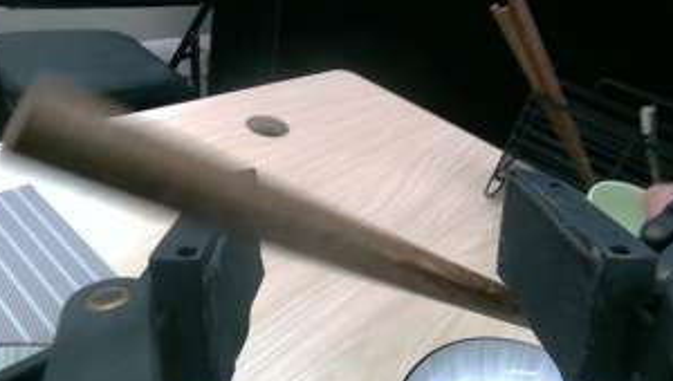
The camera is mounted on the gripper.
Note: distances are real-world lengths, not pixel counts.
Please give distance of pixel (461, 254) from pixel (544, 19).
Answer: 0.778 m
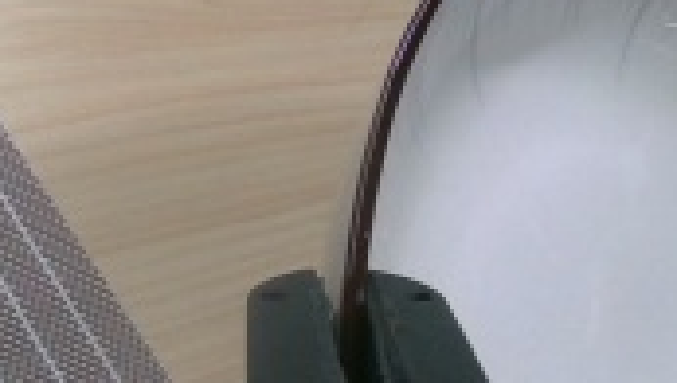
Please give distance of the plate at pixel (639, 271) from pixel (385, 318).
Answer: 0.113 m
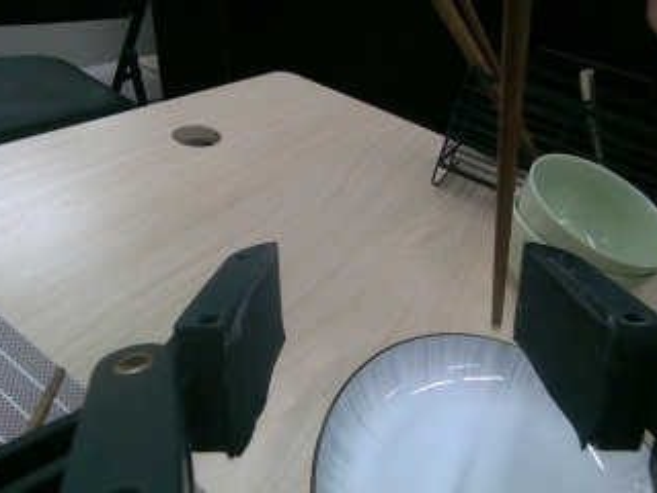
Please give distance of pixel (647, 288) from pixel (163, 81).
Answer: 1.519 m
